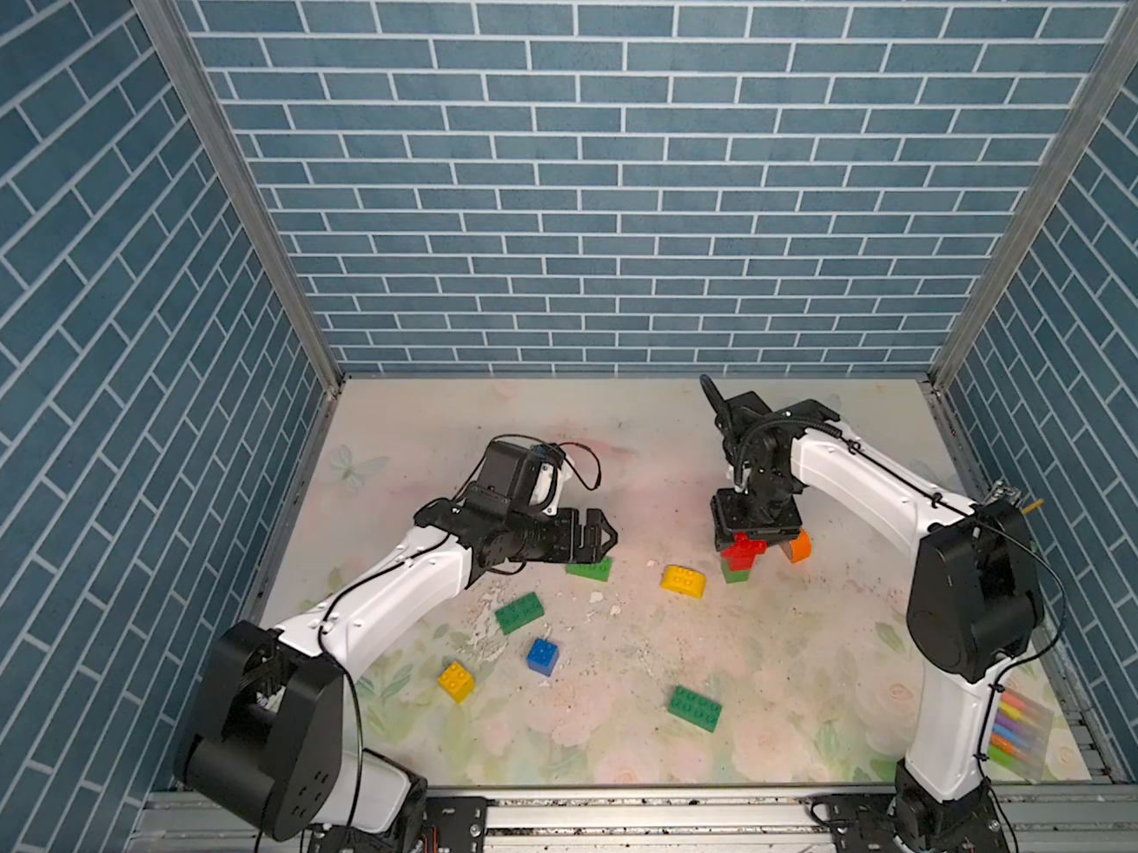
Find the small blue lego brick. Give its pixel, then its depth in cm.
(543, 656), 85.6 cm
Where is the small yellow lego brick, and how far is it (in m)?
(459, 684), 0.833 m
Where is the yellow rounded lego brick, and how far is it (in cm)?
(677, 578), 95.0 cm
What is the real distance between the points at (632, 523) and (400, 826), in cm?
52.1
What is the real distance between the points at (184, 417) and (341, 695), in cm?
58.9
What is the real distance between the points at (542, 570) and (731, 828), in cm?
42.0
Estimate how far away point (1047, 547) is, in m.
0.98
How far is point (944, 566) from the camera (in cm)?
50.0
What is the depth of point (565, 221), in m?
1.02
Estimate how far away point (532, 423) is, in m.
1.17
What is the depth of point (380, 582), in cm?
52.7
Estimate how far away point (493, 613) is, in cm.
92.3
